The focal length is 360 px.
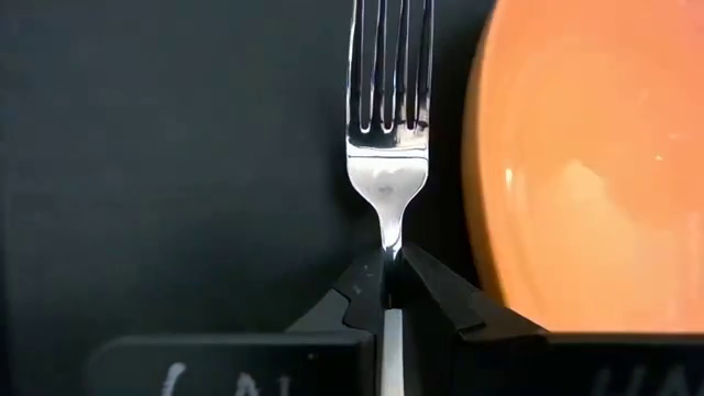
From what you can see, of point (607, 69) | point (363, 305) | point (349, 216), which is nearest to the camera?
point (363, 305)

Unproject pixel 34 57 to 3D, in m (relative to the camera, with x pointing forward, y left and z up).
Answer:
(0.094, 0.086, 0.039)

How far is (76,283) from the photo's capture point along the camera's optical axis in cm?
9.2

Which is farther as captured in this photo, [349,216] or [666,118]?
[666,118]

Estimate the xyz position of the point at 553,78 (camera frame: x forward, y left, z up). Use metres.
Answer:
(0.145, -0.082, 0.051)

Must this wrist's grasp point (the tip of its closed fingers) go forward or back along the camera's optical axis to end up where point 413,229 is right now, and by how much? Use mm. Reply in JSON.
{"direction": "forward", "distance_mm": 22}

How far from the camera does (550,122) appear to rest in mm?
145

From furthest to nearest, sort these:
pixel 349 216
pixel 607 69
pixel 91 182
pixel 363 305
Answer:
pixel 607 69 → pixel 349 216 → pixel 91 182 → pixel 363 305

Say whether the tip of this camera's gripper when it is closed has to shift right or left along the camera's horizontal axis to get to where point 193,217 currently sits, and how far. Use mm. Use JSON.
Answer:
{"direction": "left", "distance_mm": 58}

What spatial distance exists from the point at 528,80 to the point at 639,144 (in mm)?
72

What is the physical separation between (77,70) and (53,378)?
8.1cm

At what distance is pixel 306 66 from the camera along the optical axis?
4.80 inches

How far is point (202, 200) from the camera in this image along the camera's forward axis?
106mm

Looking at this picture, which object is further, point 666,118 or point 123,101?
point 666,118

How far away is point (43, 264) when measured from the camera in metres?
0.090

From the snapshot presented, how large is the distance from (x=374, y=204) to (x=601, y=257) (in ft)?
0.358

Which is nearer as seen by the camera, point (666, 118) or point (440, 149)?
point (440, 149)

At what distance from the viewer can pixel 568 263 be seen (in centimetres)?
14.2

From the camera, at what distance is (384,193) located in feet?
0.354

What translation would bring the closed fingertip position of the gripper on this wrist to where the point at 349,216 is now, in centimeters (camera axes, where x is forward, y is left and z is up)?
(1.2, 1.2, 1.4)

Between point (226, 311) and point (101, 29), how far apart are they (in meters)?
0.089

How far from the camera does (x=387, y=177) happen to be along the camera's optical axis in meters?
0.109

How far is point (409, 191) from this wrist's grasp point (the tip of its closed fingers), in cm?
2.3

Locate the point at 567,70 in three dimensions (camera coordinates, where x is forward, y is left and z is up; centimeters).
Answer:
(14.8, -8.9, 5.5)

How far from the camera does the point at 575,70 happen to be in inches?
5.89

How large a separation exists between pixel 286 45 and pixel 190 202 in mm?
61

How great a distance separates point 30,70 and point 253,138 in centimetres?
5.9
